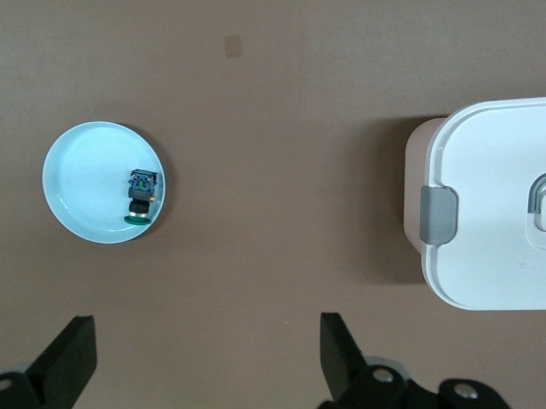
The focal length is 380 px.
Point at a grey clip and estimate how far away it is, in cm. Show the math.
Location: (437, 215)
Edge pixels: (438, 245), (439, 186)
Size in pixels = √((439 - 438)² + (245 - 186)²) = 59 px
Physical size ≈ 6.6 cm
Depth = focal length · physical size / size in pixels = 380 · 6.6 / 59 = 42.5 cm
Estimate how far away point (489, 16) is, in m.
0.512
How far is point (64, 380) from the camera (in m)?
0.122
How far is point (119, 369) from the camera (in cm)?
64.1
